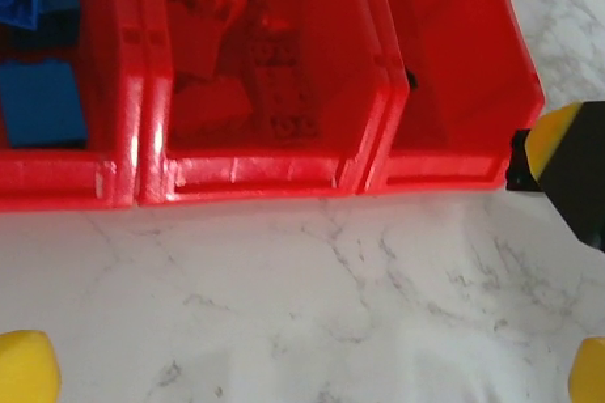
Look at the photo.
Relative to the jaws, the side-to-side position of the small blue lego at (38,93) is 12.3 cm to the left.
Relative to where the jaws point in the wrist view, the small blue lego at (38,93) is 0.4 cm up.
The z-distance from the camera to the small blue lego at (38,93) is 22.4 cm.
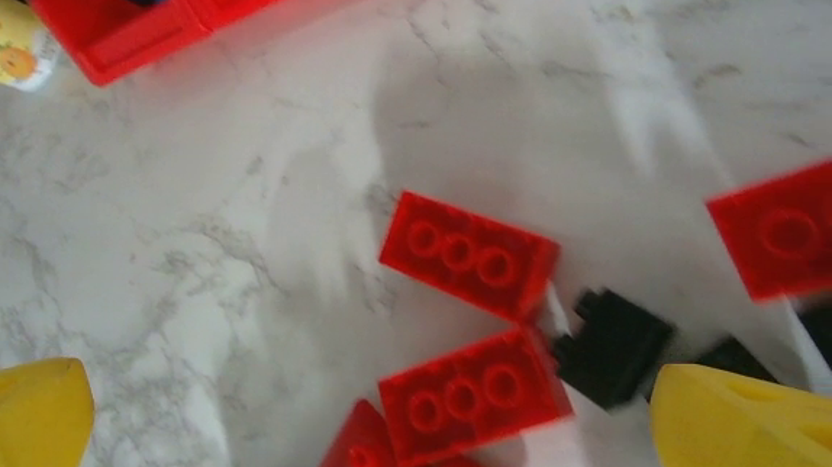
Relative to the jaws, the side-to-side position of the red lego at (776,224) is 11.5 cm to the right.
The z-distance from the camera to the red lego at (776,224) is 16.1 cm.
